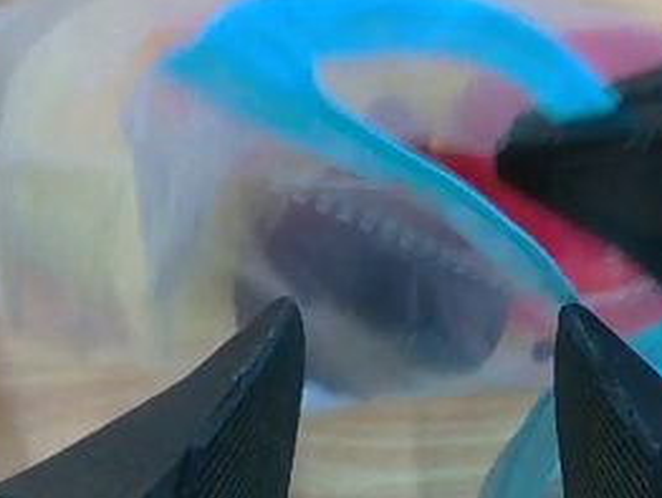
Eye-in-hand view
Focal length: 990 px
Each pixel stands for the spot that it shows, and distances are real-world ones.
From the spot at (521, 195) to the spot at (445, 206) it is 19 millimetres.
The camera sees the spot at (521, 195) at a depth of 177 millimetres.
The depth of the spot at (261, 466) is 119 millimetres.
